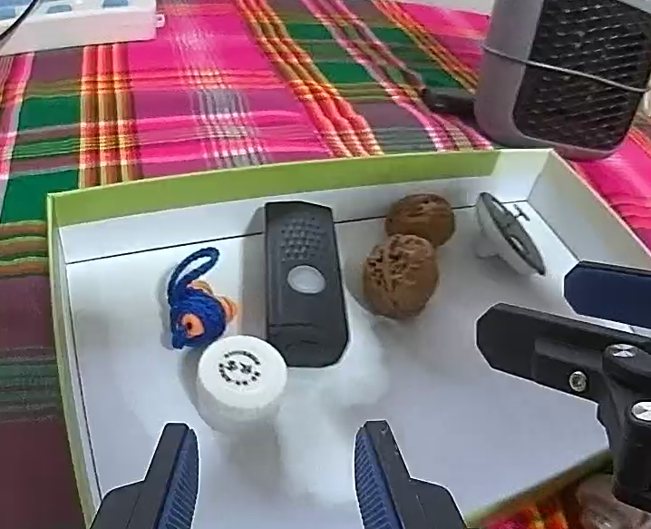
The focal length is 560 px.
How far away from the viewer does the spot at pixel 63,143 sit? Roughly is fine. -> Approximately 10 in.
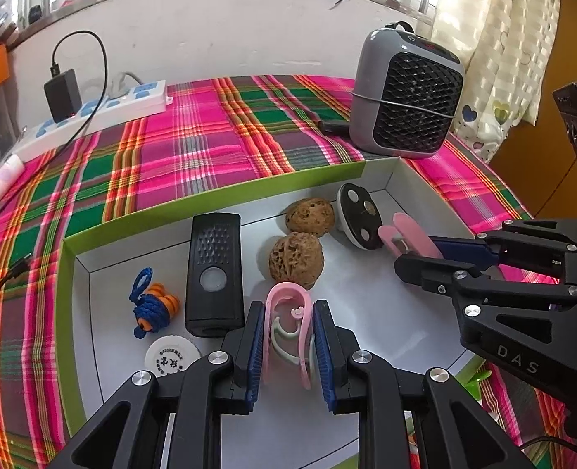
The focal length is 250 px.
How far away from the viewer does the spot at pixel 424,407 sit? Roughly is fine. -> Approximately 2 in.
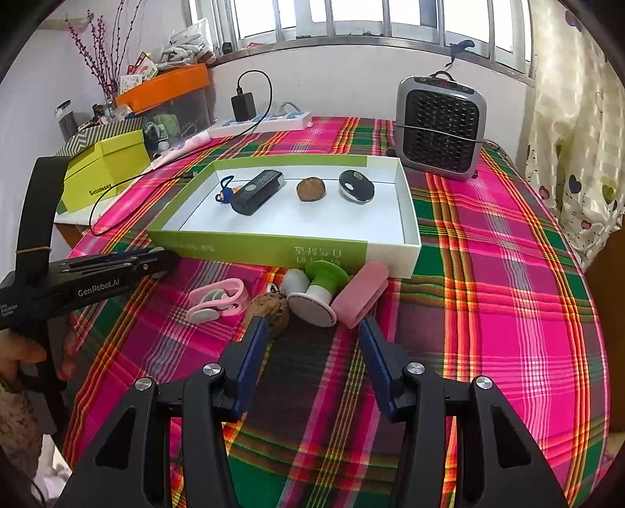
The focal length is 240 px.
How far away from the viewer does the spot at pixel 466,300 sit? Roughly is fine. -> Approximately 6 in.
